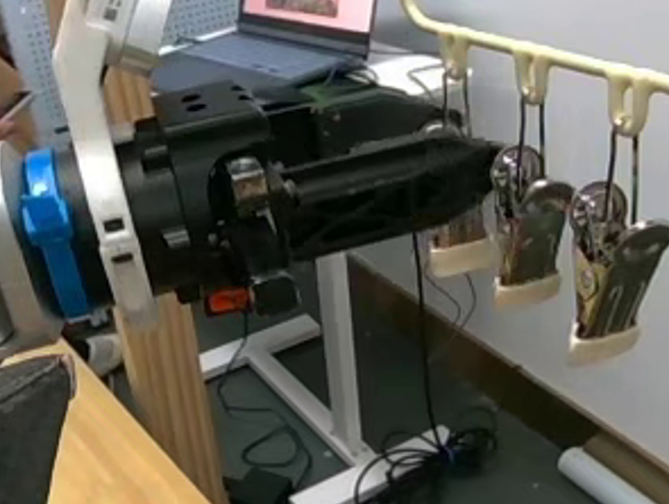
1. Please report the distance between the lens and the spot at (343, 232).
About 263 mm.
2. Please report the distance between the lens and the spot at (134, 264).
About 243 mm.
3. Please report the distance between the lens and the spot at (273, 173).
About 250 mm.
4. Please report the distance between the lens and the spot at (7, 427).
About 83 mm.
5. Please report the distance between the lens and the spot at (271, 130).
About 259 mm.
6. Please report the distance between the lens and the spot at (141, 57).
About 231 mm.
